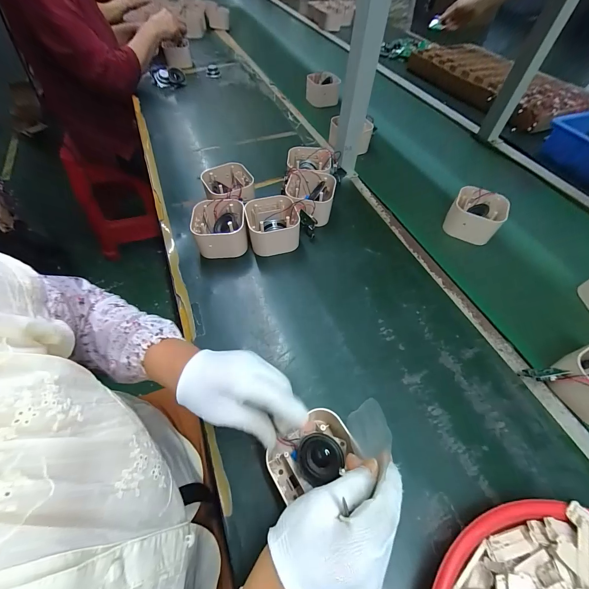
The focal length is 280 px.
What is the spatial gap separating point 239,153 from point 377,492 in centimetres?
75.4

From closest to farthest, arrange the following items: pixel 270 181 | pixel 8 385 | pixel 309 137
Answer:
1. pixel 8 385
2. pixel 270 181
3. pixel 309 137

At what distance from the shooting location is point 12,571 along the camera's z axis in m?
0.15

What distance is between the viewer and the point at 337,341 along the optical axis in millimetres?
421

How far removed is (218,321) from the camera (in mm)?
437

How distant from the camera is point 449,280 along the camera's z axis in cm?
48.0

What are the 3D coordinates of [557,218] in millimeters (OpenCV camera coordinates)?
(632, -183, 681)

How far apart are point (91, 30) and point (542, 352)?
1255 millimetres

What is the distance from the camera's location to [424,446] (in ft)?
1.13

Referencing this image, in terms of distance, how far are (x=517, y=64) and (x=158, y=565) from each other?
1045 millimetres

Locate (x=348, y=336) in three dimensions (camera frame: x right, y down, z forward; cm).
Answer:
(8.0, 6.3, 42.6)

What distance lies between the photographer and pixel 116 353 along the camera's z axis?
334mm

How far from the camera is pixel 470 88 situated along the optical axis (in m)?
0.84

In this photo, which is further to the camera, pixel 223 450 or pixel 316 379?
pixel 316 379

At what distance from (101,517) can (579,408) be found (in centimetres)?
52.6

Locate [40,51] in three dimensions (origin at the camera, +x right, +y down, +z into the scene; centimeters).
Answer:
(-71.4, -68.5, 79.7)

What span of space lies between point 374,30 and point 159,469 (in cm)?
70.1

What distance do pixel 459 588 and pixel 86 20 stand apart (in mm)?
1273

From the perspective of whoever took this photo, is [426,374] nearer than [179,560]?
No

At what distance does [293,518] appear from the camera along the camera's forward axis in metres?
0.24

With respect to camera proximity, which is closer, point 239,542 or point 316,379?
point 239,542

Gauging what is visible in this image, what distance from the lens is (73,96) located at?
2.834 ft

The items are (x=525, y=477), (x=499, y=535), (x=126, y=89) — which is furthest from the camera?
(x=126, y=89)
